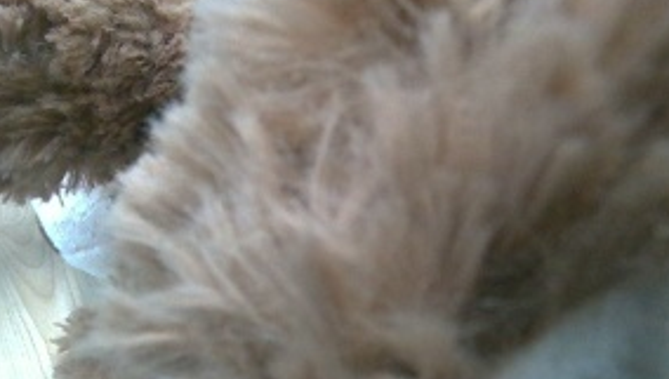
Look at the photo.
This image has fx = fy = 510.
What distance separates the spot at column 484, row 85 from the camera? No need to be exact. 6 cm
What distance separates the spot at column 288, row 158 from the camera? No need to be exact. 6 cm
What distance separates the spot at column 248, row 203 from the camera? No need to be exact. 6 cm
